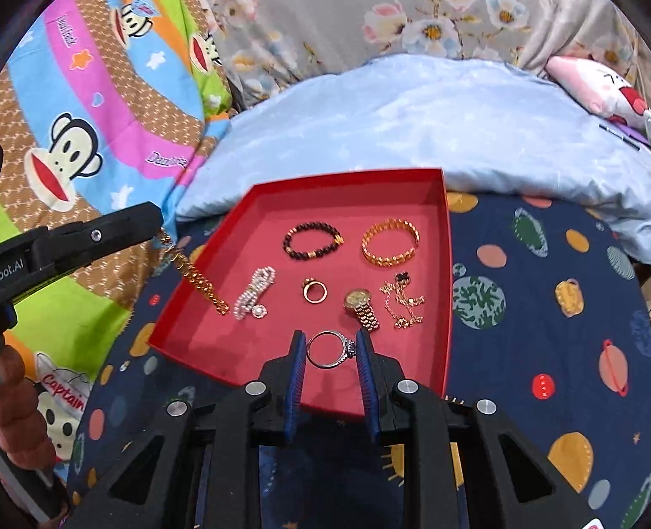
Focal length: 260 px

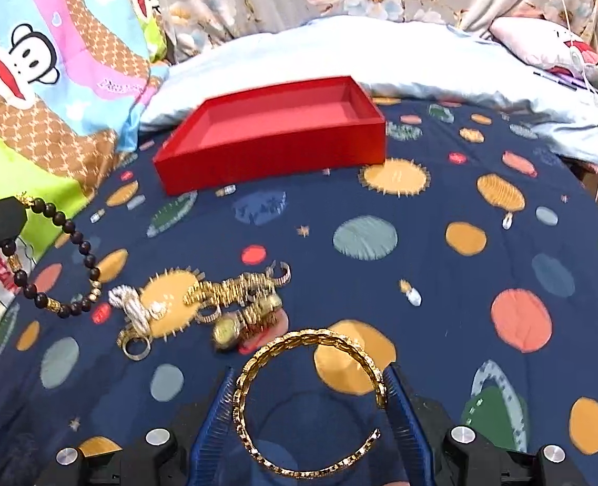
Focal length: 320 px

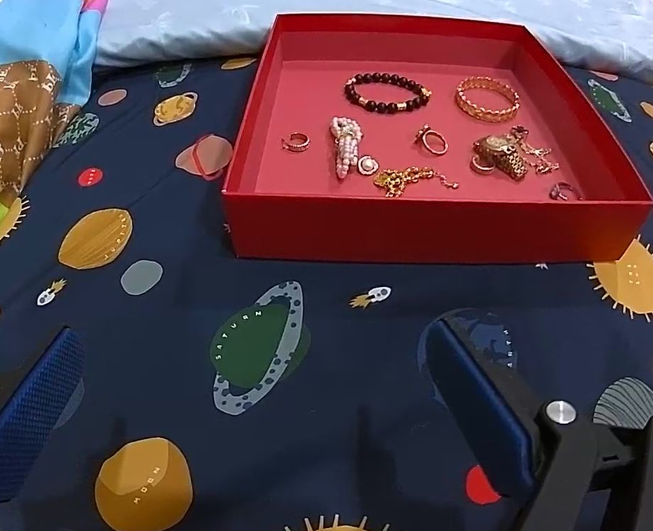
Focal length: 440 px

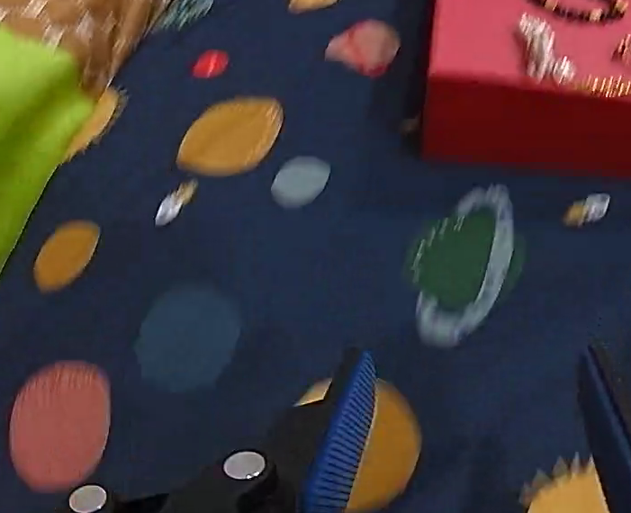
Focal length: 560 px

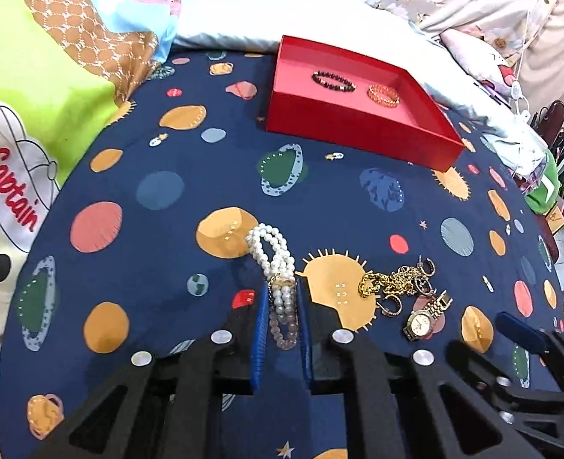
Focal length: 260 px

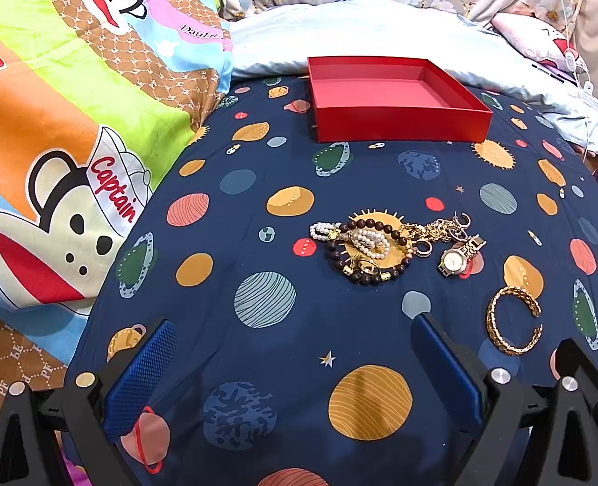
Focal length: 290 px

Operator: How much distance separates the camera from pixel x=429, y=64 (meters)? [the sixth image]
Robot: Around 0.428 m
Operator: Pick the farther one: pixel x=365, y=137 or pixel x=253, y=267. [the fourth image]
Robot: Pixel x=365, y=137
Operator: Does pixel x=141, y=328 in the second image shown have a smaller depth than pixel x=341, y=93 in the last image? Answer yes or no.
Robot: Yes
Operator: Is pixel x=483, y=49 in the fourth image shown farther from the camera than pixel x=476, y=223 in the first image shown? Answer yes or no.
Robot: Yes
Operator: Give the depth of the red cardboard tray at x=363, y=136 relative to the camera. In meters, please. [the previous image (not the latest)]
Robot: Around 0.260 m
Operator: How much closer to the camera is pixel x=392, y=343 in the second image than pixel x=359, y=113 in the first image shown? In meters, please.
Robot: 0.295 m
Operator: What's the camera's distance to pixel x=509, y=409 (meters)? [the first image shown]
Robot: Around 0.122 m
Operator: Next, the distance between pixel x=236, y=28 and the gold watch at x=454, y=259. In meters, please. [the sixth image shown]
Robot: Around 0.964 m
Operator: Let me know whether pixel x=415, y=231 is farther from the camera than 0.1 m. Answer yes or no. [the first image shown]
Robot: Yes
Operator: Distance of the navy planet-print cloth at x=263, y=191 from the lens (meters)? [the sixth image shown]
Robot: Around 0.291 m
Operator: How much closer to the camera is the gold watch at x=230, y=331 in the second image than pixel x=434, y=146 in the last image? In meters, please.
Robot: 0.131 m
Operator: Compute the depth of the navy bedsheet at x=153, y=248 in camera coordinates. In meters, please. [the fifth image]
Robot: Around 0.171 m
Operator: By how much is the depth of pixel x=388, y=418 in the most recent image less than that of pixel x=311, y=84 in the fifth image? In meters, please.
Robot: 0.199 m
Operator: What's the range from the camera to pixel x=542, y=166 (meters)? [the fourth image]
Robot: Around 0.228 m
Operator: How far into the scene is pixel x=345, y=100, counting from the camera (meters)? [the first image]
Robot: Around 0.586 m
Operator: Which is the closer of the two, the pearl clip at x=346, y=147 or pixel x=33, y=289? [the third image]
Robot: Pixel x=33, y=289
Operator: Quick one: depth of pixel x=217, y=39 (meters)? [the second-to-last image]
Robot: Around 0.356 m
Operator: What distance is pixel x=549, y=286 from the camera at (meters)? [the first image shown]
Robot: Around 0.168 m
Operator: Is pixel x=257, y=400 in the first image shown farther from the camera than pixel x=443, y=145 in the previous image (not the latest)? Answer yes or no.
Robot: No
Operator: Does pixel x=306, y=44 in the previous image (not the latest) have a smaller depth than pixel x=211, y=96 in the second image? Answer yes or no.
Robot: Yes
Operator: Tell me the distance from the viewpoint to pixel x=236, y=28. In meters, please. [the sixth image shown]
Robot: Around 0.748 m
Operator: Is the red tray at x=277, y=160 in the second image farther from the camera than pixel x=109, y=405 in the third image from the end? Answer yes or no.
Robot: Yes
